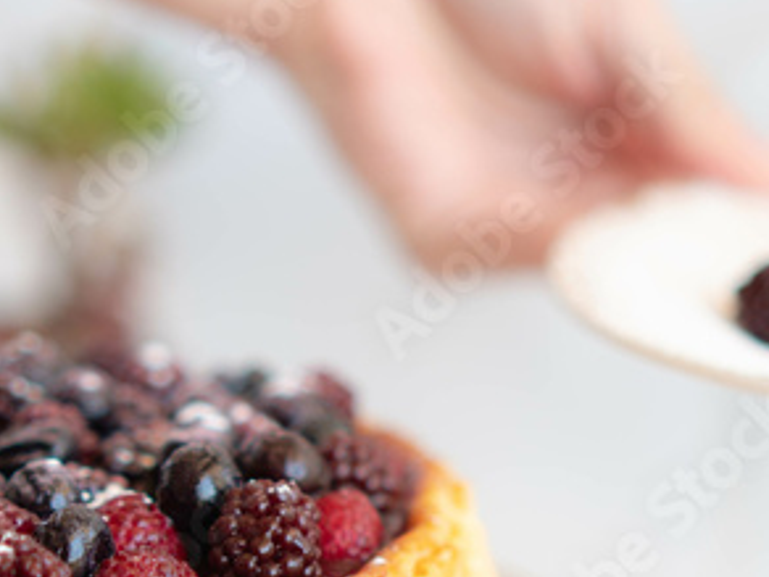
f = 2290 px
Prompt: Estimate the blueberry @ 196,486's real width, not how big it looks in the image. [centimeters] Just the number.
Response: 1.6

Prompt: Identify whichever of the blurred green plant and the blueberry @ 196,486 lies farther from the camera.
Response: blurred green plant

